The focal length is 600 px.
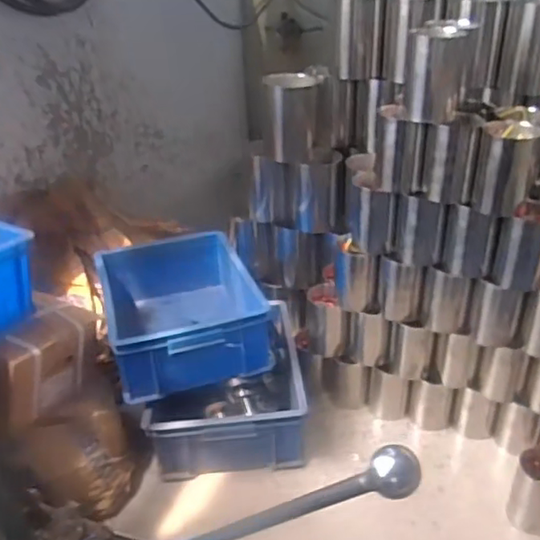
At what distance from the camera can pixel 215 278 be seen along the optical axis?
137.4 centimetres

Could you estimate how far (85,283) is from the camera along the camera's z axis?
132.5 cm

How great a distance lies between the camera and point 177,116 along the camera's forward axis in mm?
1889

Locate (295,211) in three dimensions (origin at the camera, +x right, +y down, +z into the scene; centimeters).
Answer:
(5.7, -12.6, 130.1)

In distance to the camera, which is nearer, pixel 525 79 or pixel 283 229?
pixel 525 79

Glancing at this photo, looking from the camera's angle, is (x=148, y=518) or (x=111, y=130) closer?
(x=148, y=518)

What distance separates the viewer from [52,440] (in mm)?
958

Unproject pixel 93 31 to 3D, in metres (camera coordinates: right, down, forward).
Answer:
(-0.419, -0.568, 1.487)

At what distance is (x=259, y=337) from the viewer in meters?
1.094

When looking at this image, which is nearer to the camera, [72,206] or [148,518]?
[148,518]

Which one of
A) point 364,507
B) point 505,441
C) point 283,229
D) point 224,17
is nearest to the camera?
point 364,507

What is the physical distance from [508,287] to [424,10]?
546 mm

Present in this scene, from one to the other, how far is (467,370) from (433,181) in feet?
1.251

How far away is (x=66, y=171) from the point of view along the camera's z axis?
1.488m

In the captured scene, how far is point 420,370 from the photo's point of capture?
1.133 metres

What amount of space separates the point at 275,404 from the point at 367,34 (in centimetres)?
75.3

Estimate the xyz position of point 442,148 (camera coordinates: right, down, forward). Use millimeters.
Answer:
(271, -190, 935)

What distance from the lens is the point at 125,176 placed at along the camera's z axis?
67.21 inches

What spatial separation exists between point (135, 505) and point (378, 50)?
96.8 centimetres

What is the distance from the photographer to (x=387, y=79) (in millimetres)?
1203

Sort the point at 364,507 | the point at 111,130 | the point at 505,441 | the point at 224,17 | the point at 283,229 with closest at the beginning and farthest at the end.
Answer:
the point at 364,507 < the point at 505,441 < the point at 283,229 < the point at 111,130 < the point at 224,17

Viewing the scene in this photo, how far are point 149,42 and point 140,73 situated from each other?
9.6 cm

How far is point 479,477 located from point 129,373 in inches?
26.79
